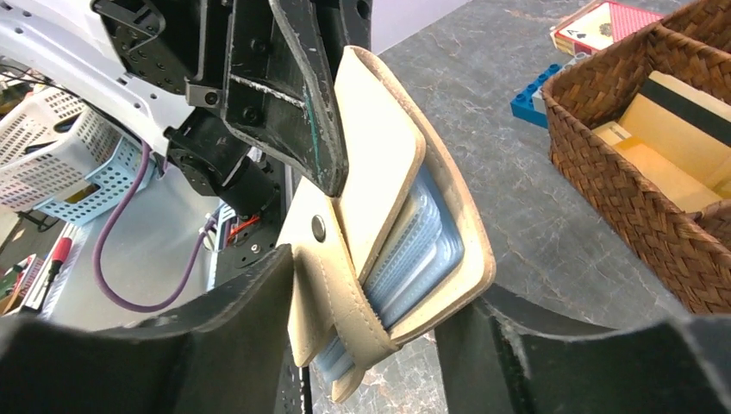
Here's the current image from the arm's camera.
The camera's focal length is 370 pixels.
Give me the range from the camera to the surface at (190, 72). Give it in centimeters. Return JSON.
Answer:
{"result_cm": 25.8}
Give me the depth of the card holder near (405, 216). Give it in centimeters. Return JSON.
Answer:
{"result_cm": 9.7}
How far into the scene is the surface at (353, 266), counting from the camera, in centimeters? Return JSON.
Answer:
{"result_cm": 11.3}
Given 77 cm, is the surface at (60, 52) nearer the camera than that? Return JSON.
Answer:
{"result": true}
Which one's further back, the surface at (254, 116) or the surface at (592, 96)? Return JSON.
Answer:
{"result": "surface at (592, 96)"}
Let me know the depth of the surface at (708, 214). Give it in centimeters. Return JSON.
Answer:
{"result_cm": 18.5}
